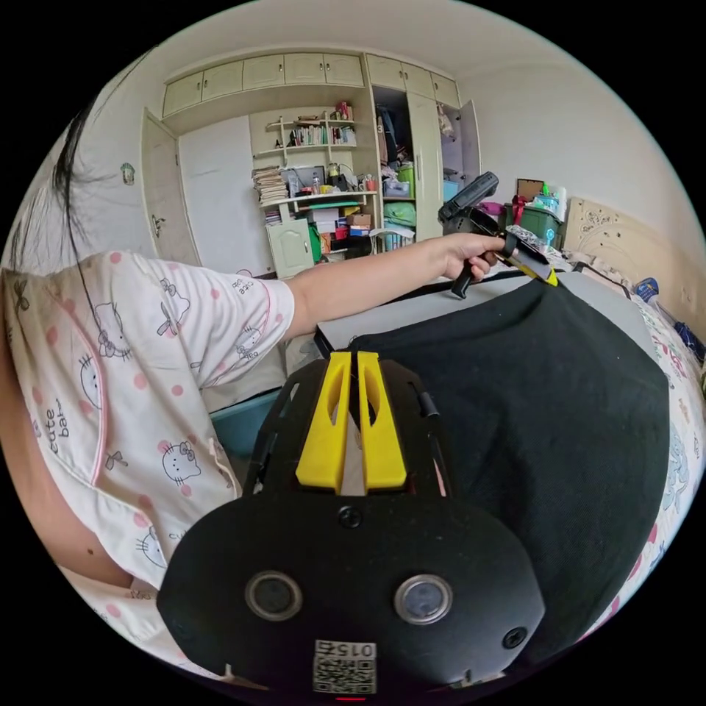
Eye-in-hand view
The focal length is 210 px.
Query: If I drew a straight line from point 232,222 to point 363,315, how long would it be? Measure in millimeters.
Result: 3758 mm
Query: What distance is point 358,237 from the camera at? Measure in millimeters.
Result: 2937 mm
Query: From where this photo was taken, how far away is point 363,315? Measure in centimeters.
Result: 36.4 cm
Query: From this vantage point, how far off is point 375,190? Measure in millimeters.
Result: 2486 mm
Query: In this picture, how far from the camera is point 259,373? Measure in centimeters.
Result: 70.1 cm
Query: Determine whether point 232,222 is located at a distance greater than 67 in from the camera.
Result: Yep
